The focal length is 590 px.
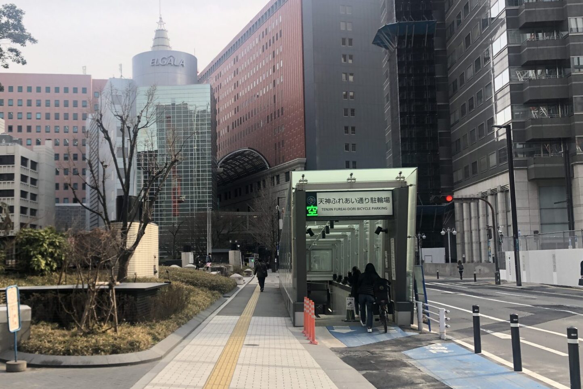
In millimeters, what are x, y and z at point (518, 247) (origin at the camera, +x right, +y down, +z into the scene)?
(14436, 3388, 37312)

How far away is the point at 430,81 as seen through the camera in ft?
243

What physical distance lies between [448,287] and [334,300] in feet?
34.7

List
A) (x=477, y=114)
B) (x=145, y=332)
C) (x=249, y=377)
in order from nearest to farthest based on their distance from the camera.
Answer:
(x=249, y=377), (x=145, y=332), (x=477, y=114)

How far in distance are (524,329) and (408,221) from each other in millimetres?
3945

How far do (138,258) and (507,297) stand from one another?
15.9 metres

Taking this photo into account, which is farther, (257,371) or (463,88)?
(463,88)

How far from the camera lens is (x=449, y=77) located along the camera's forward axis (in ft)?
236

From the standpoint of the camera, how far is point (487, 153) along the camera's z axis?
5809 cm

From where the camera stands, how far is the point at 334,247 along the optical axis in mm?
31750

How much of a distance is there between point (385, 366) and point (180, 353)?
12.7 feet

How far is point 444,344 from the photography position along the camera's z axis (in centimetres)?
1250

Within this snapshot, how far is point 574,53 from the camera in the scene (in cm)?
4978

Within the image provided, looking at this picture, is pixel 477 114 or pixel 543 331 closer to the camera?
pixel 543 331

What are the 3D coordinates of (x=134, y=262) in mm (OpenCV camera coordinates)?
(-6321, 2742, 23594)

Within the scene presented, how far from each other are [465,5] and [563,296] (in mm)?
47879

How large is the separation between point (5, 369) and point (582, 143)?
49558mm

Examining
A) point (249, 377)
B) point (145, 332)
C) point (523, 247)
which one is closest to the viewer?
point (249, 377)

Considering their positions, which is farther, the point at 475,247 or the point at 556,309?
the point at 475,247

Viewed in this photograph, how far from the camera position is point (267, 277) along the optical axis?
57.8 m

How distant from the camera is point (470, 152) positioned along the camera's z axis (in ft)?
209

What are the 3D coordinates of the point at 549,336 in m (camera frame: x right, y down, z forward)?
(5.94, 3.26, 13.51)

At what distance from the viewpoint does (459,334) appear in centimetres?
1423
